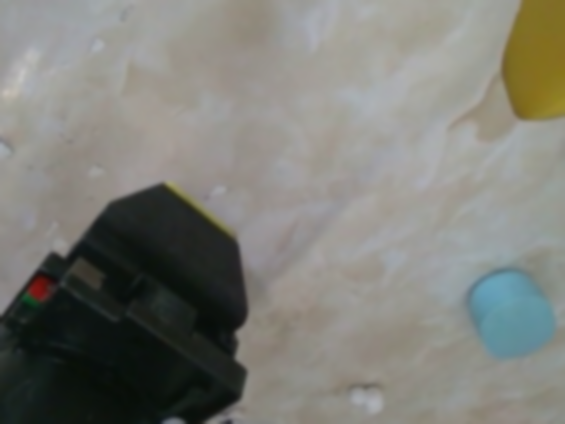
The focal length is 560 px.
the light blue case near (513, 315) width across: 1.5 in
